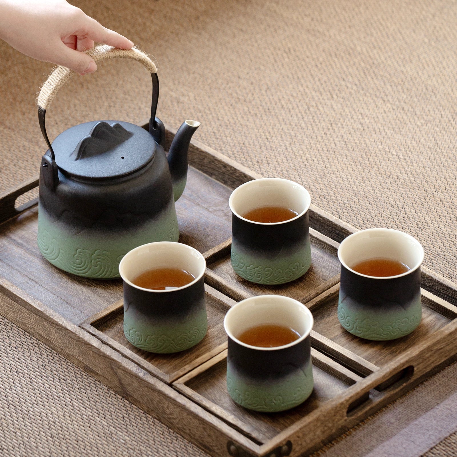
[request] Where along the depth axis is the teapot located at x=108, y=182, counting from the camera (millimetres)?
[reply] 968 millimetres
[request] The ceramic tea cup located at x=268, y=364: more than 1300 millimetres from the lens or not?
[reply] nope
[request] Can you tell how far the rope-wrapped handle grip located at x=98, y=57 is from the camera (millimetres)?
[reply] 968 millimetres
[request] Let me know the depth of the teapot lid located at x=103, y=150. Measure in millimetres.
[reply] 986 millimetres
